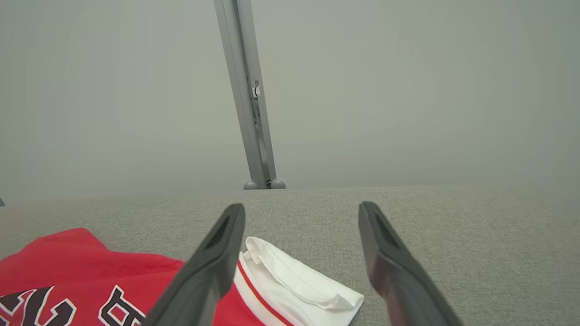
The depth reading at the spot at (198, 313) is 6.5 centimetres.
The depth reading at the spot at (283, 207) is 41.5 centimetres.
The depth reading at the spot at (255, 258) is 27.0 centimetres.
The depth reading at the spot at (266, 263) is 26.4 centimetres.
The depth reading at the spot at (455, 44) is 58.1 centimetres.
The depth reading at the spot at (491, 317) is 21.8 centimetres.
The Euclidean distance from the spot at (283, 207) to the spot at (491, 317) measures 27.4 centimetres.
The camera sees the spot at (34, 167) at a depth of 91.3 centimetres.
